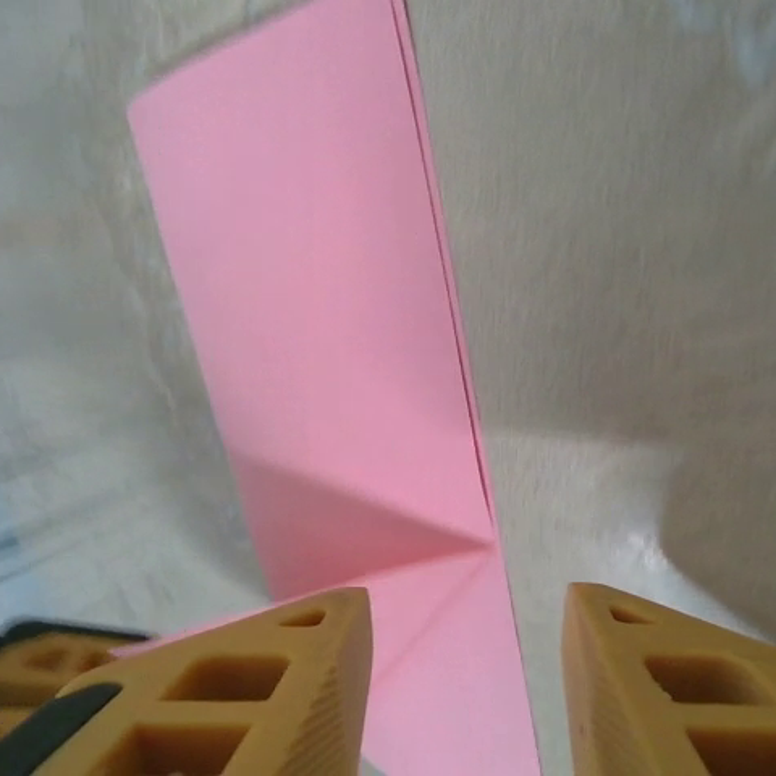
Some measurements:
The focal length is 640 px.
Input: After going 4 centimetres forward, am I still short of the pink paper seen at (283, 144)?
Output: Yes
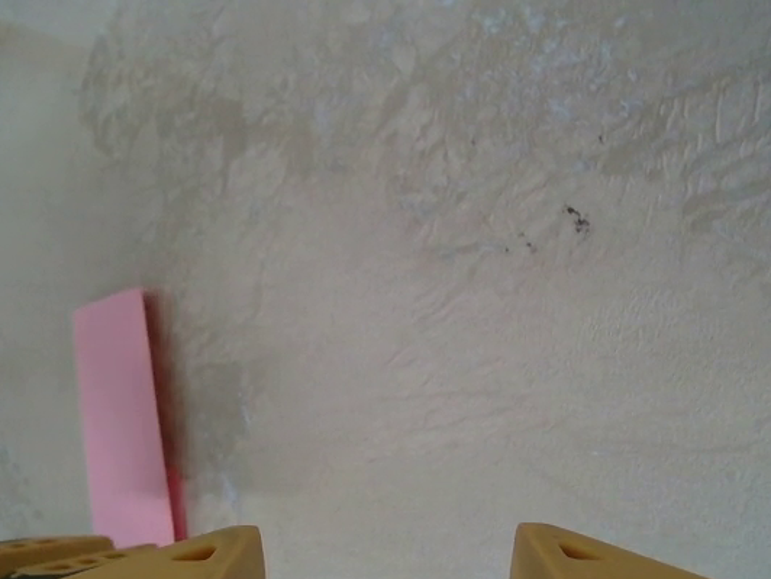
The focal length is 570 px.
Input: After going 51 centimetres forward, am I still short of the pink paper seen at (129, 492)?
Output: No
